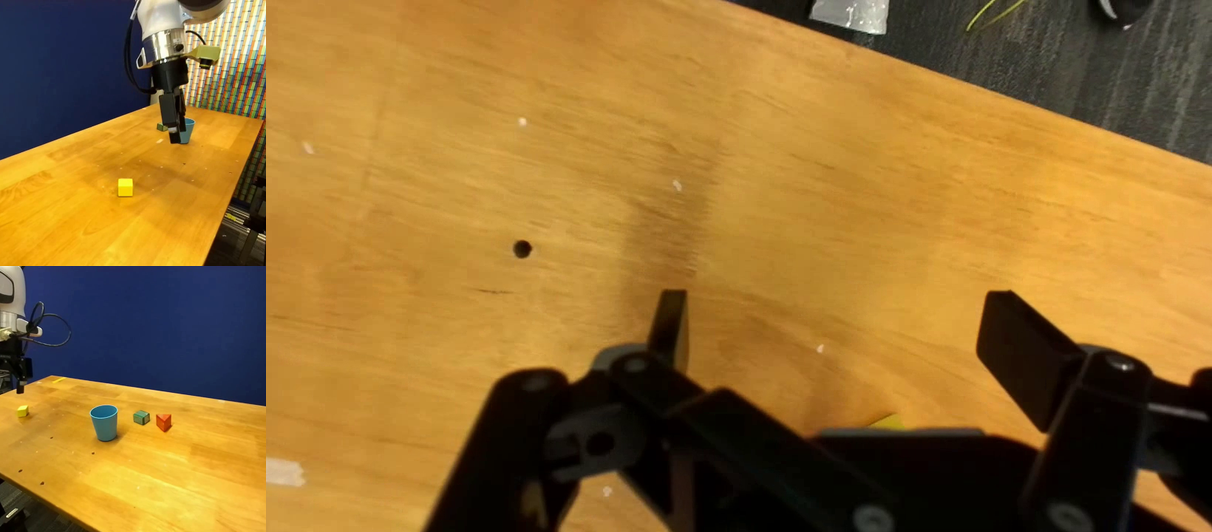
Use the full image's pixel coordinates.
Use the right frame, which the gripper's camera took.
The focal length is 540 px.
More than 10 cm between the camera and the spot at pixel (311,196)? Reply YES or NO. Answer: YES
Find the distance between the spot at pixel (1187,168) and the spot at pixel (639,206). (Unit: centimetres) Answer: 34.7 cm
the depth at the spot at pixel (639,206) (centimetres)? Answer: 31.5 cm
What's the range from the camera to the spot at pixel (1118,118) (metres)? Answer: 1.243 m
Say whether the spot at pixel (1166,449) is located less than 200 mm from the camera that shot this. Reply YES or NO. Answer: YES
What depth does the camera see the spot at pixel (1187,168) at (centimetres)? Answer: 34.7 cm
